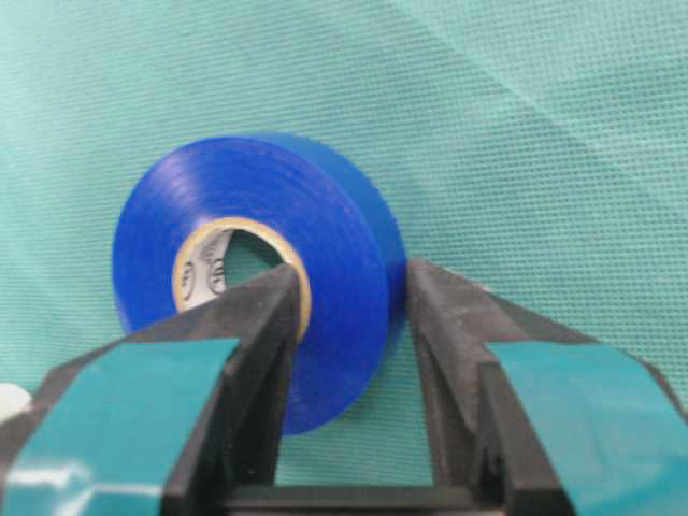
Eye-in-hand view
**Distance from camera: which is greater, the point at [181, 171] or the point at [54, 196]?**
The point at [54, 196]

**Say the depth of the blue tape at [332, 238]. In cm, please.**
Around 12.5 cm

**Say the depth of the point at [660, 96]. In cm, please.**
Around 12.4 cm

